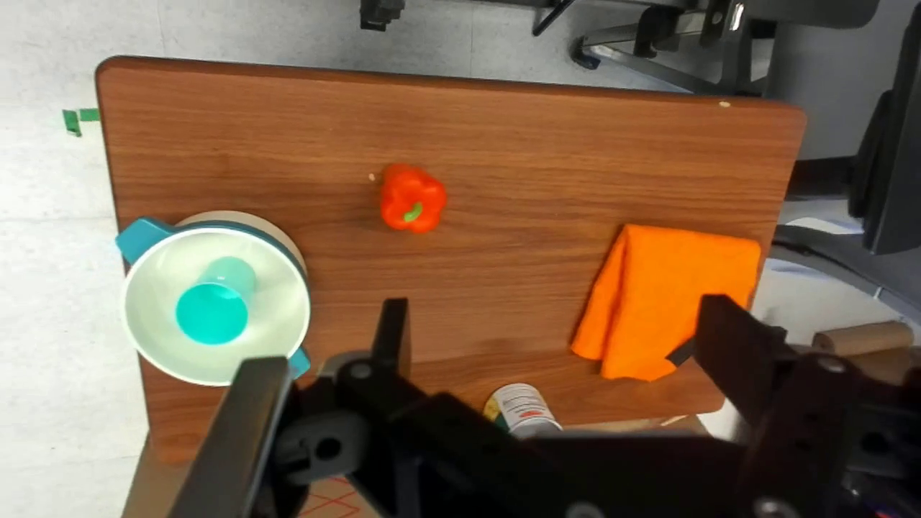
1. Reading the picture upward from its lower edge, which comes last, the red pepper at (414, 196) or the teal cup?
The red pepper
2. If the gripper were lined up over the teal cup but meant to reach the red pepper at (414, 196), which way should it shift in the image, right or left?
Right
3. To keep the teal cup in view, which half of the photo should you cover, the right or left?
Right
